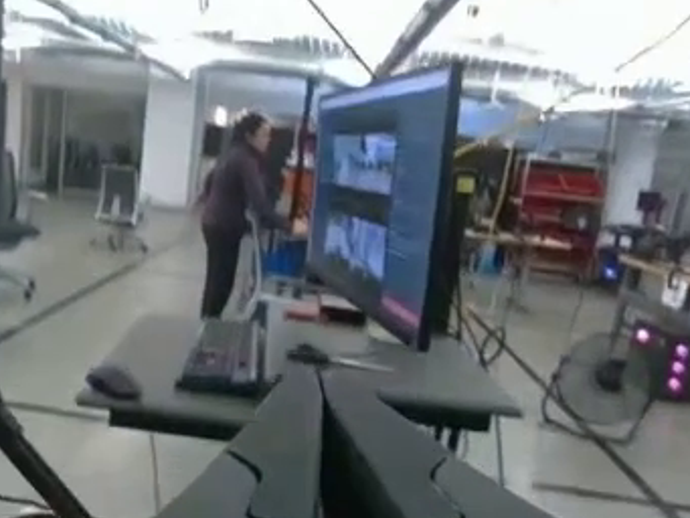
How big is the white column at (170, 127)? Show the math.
Physical span ≈ 101.9 cm
Endpoints: (165, 207), (174, 80)
Apparent span = √((174 - 165)² + (207 - 80)²) = 127 px
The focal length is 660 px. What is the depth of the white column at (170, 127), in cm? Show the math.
Distance from the camera = focal length · physical span / apparent span = 660 · 101.9 / 127 = 529.6 cm
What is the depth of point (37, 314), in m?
4.644
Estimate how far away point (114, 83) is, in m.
5.228
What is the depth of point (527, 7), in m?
4.690
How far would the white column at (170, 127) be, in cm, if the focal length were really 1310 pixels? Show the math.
Distance from the camera = focal length · physical span / apparent span = 1310 · 101.9 / 127 = 1051.1 cm
